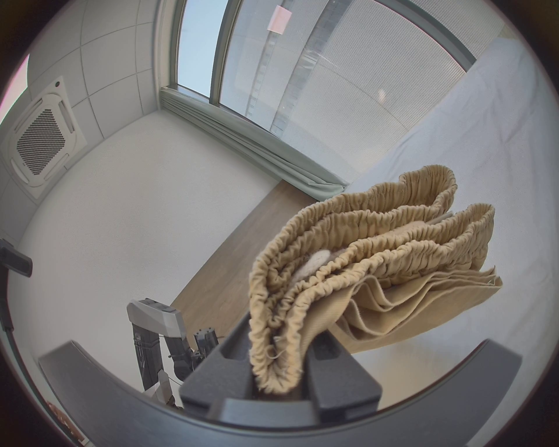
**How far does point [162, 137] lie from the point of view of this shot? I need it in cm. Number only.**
127.6

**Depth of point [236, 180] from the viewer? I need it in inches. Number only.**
51.1

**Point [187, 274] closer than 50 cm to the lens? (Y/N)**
N

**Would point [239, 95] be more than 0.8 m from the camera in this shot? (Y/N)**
Y

